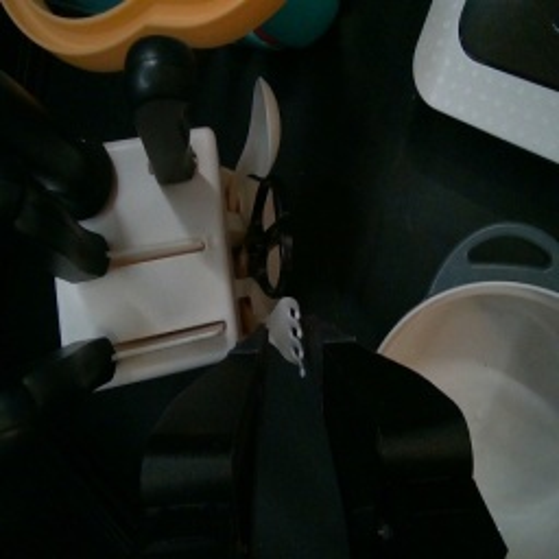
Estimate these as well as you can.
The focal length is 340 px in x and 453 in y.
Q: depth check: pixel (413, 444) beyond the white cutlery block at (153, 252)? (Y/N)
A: N.
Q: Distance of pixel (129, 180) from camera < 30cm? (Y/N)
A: Y.
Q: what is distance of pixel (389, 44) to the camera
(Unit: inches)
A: 7.9in.
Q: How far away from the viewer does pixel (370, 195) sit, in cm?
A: 20.9cm.
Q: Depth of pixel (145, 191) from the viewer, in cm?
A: 13.8cm.
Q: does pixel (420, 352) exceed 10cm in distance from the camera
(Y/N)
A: Y.
